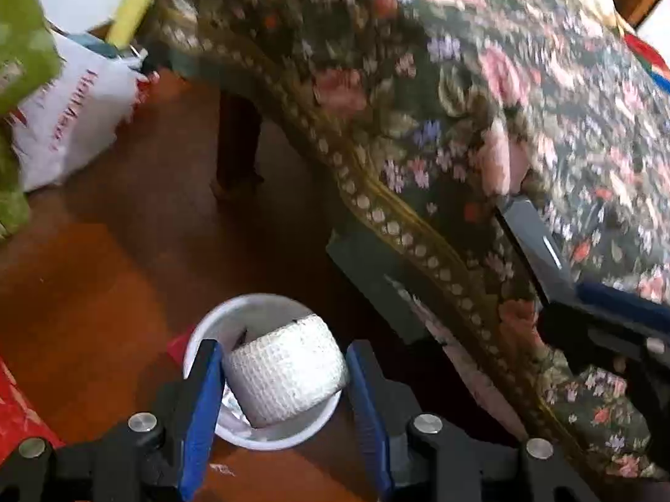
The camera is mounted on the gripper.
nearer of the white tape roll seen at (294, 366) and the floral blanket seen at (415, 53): white tape roll
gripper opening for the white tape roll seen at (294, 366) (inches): 1.2
